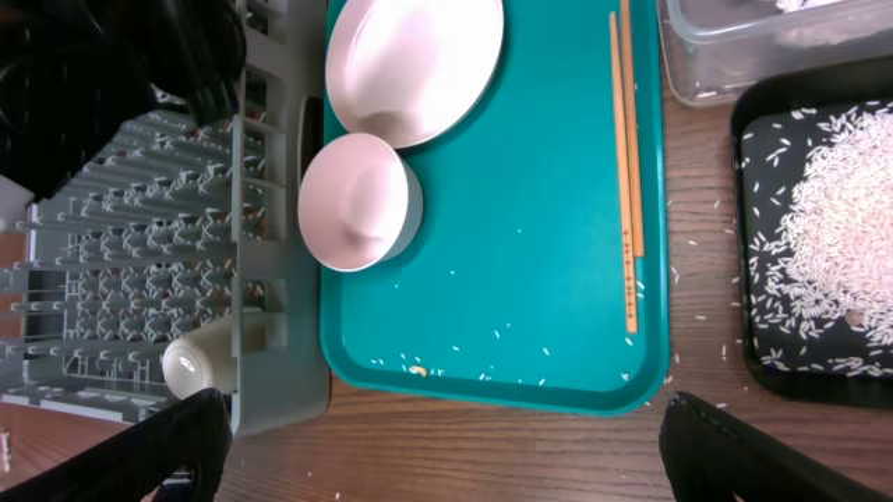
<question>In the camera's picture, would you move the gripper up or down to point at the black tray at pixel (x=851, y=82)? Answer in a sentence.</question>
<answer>Pointing the TCP at the black tray at pixel (x=851, y=82) means moving it in the image up.</answer>
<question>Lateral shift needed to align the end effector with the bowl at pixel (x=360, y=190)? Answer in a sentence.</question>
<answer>Compared with the fingertips, the bowl at pixel (x=360, y=190) sits off to the side by 7.9cm to the left.</answer>
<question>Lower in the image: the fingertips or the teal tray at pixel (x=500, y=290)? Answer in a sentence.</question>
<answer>In the image, the fingertips appear lower than the teal tray at pixel (x=500, y=290).</answer>
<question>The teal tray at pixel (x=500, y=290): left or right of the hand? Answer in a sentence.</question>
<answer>The side of the gripper that the teal tray at pixel (x=500, y=290) is on is the right.</answer>
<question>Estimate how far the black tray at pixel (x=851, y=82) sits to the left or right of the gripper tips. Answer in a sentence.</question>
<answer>The horizontal offset in the image from the tool tip to the black tray at pixel (x=851, y=82) is 23.8cm to the right.</answer>
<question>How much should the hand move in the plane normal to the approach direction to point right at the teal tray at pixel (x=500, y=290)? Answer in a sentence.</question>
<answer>The in-plane displacement from the gripper axis to the teal tray at pixel (x=500, y=290) amounts to 4.6cm to the right and 11.4cm down.</answer>
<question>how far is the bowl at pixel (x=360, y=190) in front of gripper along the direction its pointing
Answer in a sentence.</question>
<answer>In the gripper's forward direction, the gap from the tips to the bowl at pixel (x=360, y=190) measures 33.8cm.</answer>
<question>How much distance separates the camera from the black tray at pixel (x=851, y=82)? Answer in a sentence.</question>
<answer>By my estimate, the black tray at pixel (x=851, y=82) is 26.2cm from the camera.</answer>
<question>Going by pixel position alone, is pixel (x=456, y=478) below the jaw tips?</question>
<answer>Yes.</answer>
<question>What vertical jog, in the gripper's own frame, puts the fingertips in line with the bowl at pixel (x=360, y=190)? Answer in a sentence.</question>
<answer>The gripper's vertical error to the bowl at pixel (x=360, y=190), expressed in its own frame, is 5.5cm down.</answer>
